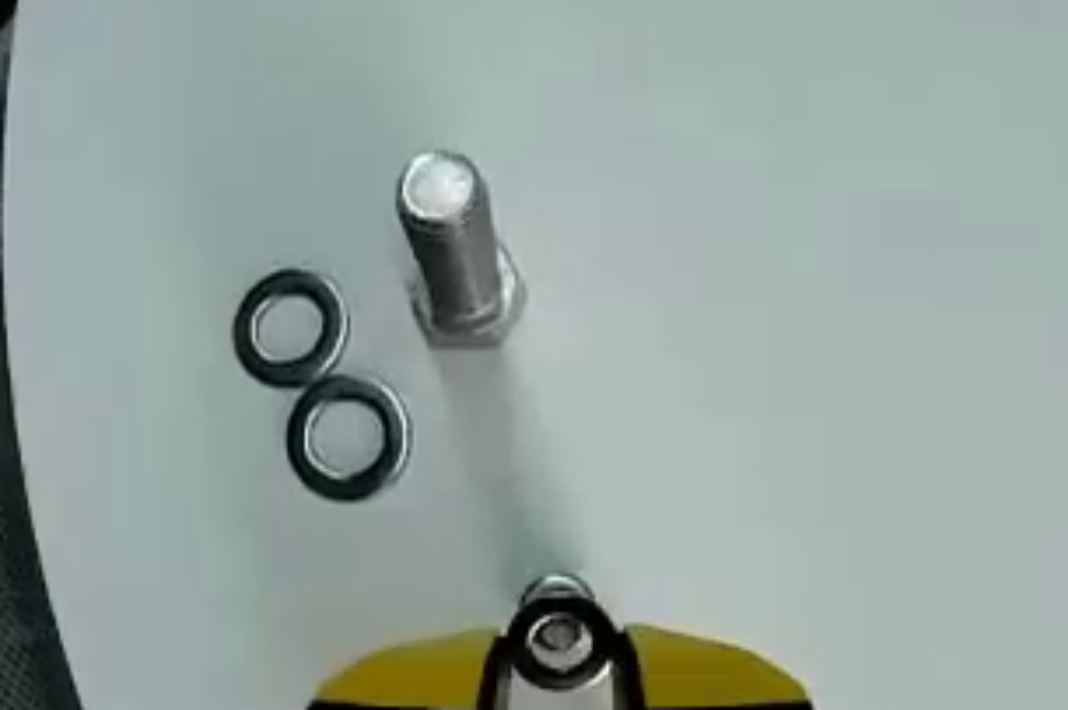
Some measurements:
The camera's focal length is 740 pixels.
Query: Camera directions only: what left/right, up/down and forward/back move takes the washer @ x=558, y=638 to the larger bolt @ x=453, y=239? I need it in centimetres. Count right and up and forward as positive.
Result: [-2.1, 7.3, 3.3]
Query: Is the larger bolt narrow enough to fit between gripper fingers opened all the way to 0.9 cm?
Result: No.
